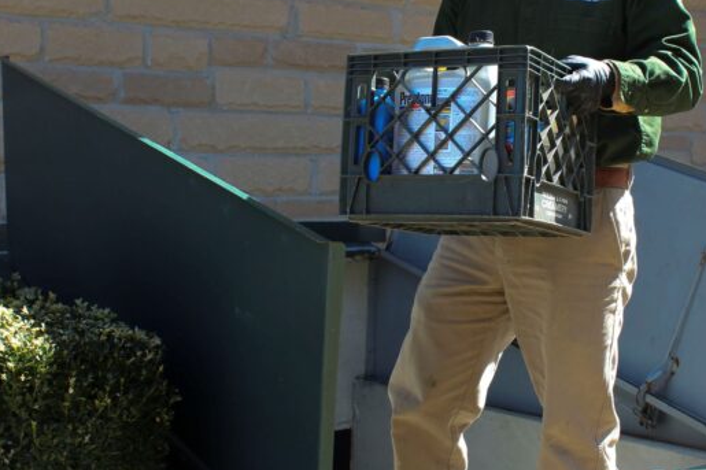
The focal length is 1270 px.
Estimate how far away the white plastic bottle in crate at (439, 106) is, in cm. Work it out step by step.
Edge pixels: (445, 36), (445, 174)
True size ≈ 27.0 cm
Size in pixels = 174 - 36 = 138 px
Distance from the camera = focal length * true size / size in pixels = 1270 * 27.0 / 138 = 248.5 cm
